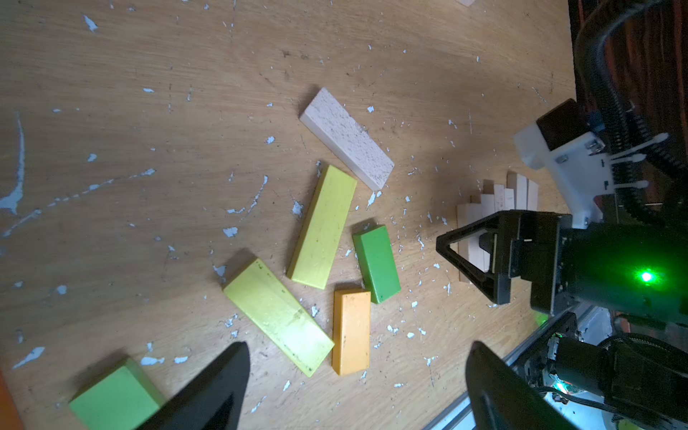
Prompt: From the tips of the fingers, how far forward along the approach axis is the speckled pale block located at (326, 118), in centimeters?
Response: 14.4

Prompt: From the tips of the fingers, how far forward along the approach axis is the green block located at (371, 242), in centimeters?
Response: 11.8

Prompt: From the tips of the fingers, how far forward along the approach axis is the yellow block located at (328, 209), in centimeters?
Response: 11.2

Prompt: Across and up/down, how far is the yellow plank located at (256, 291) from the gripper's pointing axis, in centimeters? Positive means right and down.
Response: -6.4, 2.7

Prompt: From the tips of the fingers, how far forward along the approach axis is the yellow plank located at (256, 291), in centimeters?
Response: 6.1

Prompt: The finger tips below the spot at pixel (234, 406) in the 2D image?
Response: nope

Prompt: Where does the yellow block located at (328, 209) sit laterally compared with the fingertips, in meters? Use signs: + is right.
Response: -0.018

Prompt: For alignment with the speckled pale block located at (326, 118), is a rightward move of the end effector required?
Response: nope

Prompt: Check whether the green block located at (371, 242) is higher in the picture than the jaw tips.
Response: yep

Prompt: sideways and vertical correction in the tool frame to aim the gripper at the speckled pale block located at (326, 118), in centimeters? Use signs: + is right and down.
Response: -2.0, -6.7

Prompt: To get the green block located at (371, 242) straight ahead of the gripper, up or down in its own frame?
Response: down

